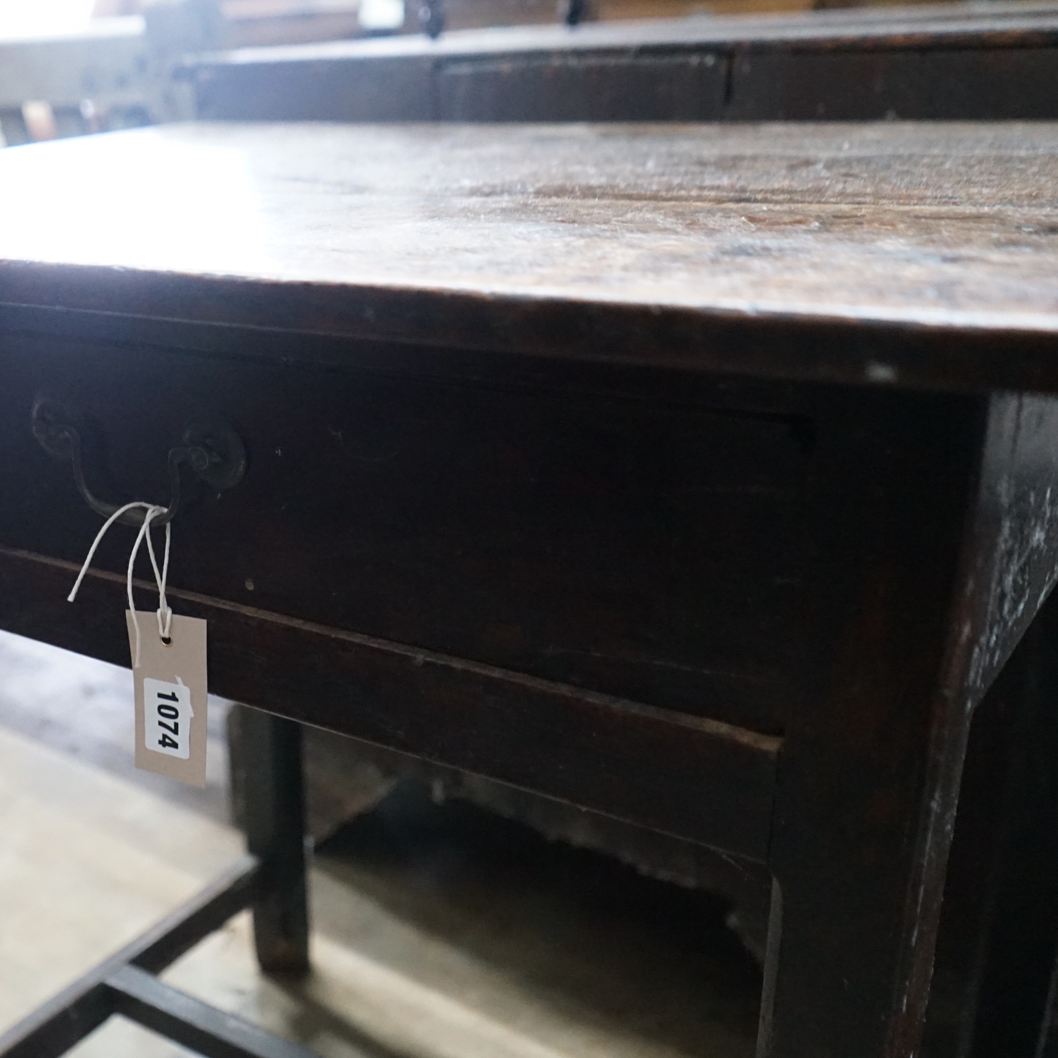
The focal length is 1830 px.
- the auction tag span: 7.5 centimeters
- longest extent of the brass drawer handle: 8.8 centimeters
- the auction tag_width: 3.2 centimeters
